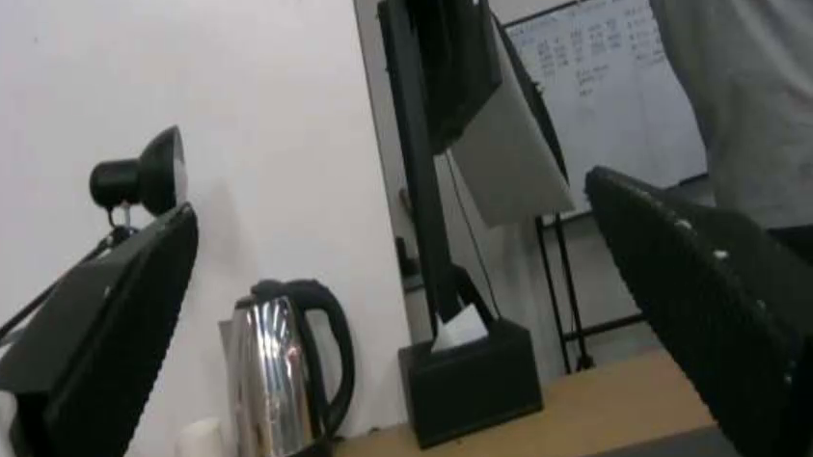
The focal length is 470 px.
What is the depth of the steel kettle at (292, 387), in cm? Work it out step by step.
Real span ≈ 19.7 cm
Edge pixels: (230, 391), (354, 384)
Span in pixels = √((354 - 230)² + (391 - 384)²) = 124 px
Distance from the camera = focal length · real span / span in pixels = 470 · 19.7 / 124 = 74.7 cm
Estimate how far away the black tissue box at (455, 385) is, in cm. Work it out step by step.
Real span ≈ 20.5 cm
Edge pixels: (406, 400), (534, 363)
Span in pixels = √((534 - 406)² + (400 - 363)²) = 133 px
Distance from the camera = focal length · real span / span in pixels = 470 · 20.5 / 133 = 72.4 cm
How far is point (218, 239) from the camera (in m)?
0.865
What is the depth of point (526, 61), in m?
2.684
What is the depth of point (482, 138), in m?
1.924
